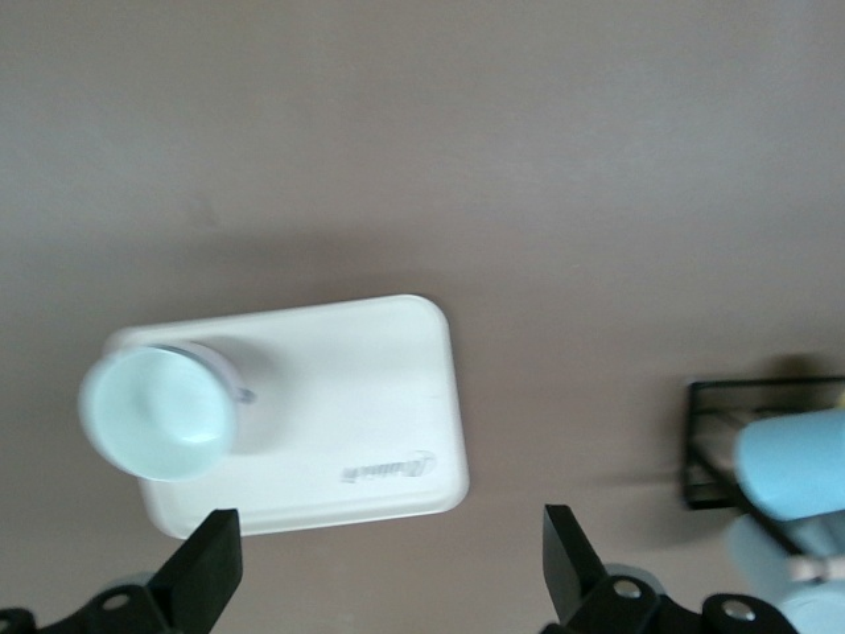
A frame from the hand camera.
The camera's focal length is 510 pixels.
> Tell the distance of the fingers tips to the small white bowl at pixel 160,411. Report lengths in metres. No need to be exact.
Roughly 0.39 m.
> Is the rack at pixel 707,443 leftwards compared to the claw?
Nope
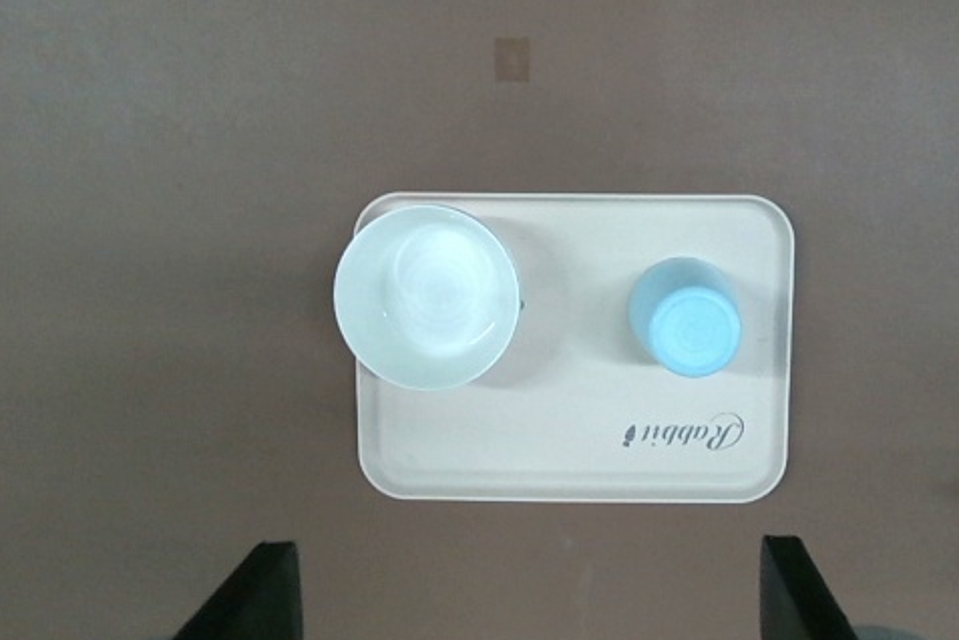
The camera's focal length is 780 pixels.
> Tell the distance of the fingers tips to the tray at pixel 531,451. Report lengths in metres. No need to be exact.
Roughly 0.41 m.
